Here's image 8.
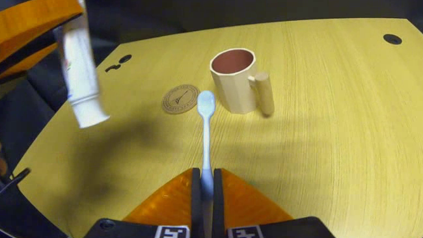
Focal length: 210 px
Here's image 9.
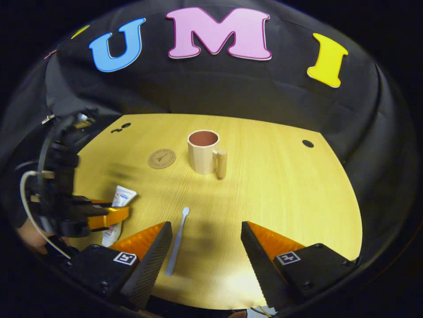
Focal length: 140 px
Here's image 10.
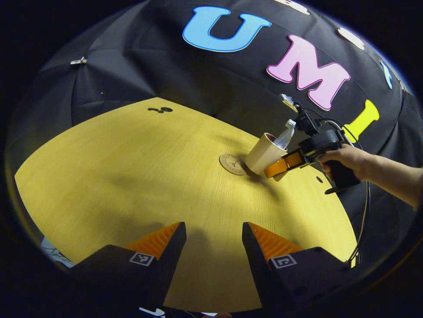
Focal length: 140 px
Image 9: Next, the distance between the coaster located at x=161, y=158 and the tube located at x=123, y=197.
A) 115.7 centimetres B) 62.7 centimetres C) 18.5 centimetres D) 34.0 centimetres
C) 18.5 centimetres
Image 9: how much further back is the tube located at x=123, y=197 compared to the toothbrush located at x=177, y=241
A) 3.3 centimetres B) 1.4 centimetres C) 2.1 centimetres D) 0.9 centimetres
A) 3.3 centimetres
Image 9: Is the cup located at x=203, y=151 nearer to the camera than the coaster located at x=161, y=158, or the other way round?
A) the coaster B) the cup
B) the cup
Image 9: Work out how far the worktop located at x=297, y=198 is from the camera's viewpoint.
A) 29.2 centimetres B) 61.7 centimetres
A) 29.2 centimetres
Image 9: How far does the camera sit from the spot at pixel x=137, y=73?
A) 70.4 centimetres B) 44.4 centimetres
B) 44.4 centimetres
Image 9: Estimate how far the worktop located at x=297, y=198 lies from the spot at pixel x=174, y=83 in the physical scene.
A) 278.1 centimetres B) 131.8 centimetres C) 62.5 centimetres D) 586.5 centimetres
C) 62.5 centimetres
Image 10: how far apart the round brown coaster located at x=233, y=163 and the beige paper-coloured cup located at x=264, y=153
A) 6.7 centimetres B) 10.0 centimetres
B) 10.0 centimetres
